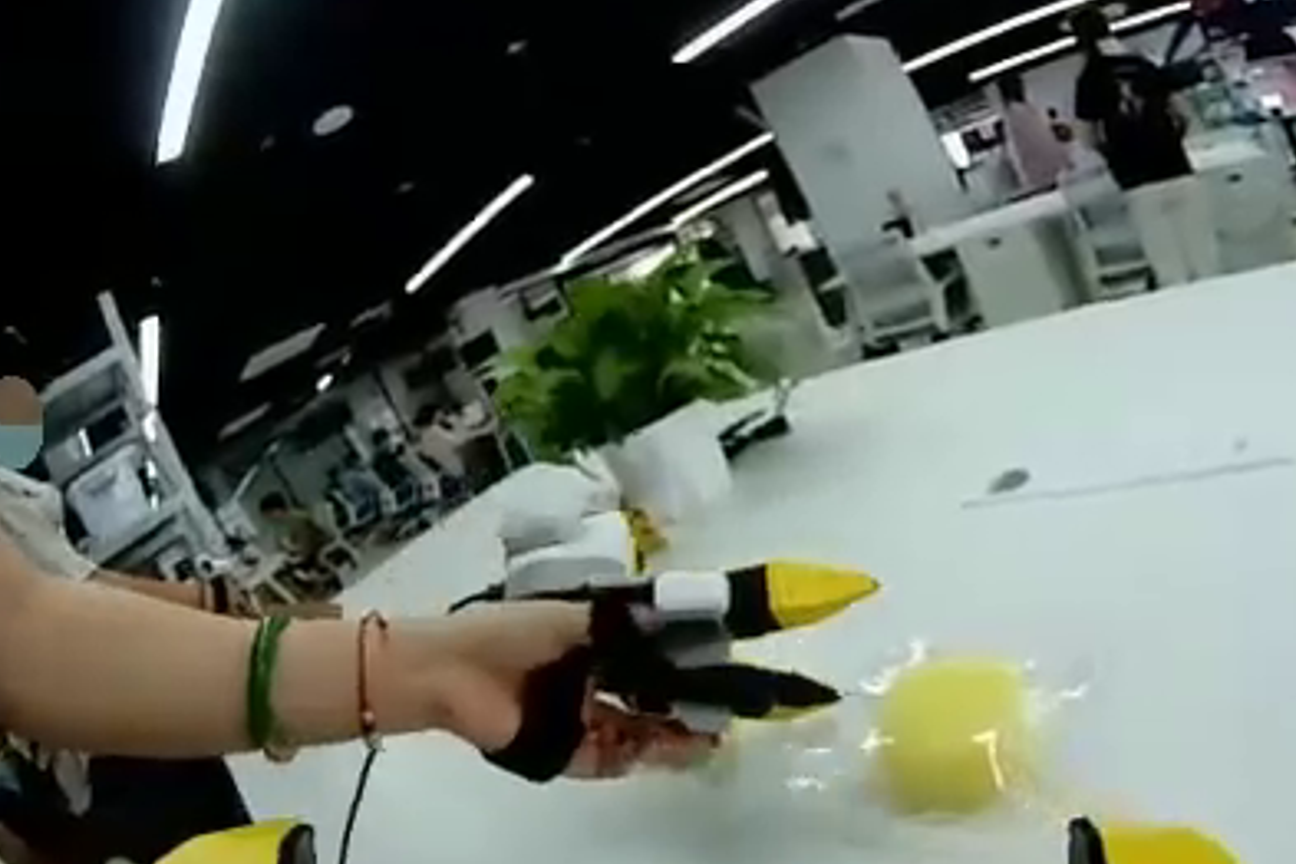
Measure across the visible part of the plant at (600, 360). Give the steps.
True span ≈ 37.2 cm
Edge pixels: (500, 399), (768, 297)
Apparent span = √((768 − 500)² + (399 − 297)²) = 287 px
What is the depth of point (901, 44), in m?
5.108
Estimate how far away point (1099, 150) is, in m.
2.134
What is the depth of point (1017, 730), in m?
0.283
